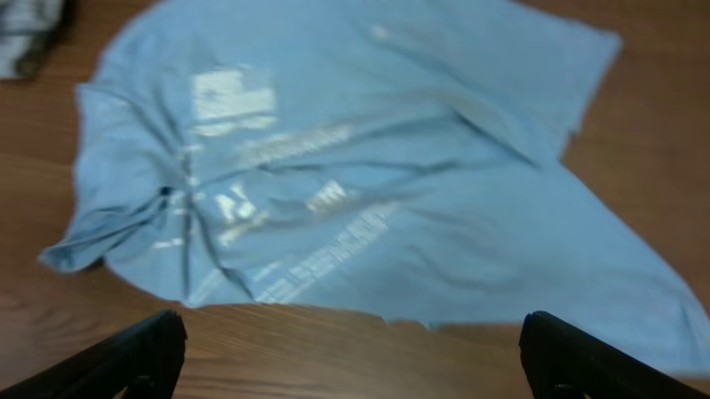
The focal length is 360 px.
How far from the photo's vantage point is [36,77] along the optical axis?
1.475ft

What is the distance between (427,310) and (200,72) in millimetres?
360

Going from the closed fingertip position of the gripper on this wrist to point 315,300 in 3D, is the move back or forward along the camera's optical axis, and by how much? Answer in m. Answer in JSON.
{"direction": "forward", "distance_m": 0.251}

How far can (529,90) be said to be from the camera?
35.1 centimetres

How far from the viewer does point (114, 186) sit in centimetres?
37.8

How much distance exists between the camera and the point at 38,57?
1.447 feet

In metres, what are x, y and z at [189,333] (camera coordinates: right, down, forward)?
(-0.172, 0.143, 0.378)

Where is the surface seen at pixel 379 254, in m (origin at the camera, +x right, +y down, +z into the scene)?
(0.027, 0.055, 0.350)

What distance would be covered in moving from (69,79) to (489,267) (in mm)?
535

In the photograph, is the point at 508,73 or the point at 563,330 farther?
the point at 508,73

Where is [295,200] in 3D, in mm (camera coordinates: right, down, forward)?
(-59, 2, 376)

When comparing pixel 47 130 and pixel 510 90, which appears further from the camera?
pixel 47 130

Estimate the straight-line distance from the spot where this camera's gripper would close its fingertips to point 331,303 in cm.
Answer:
25.7

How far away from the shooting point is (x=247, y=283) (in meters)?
0.359

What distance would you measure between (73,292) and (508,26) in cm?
55.5

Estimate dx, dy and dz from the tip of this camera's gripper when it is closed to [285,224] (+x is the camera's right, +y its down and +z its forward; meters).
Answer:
(-0.064, -0.009, 0.253)

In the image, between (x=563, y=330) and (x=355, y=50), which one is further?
(x=355, y=50)

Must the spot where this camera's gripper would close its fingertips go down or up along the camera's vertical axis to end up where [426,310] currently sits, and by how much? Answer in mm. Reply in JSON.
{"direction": "down", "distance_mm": 72}

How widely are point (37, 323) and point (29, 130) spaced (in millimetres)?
234

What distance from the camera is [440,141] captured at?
35.9cm

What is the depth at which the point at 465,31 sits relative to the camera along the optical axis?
0.368 m

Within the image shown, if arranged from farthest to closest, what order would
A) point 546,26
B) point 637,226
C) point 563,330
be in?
point 546,26, point 637,226, point 563,330

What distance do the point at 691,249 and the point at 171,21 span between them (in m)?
0.586

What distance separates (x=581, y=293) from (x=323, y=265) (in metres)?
0.237

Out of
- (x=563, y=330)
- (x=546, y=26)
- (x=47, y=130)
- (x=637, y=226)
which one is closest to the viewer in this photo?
(x=563, y=330)

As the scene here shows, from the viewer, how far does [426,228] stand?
1.152 ft

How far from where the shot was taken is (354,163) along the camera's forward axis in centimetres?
37.1
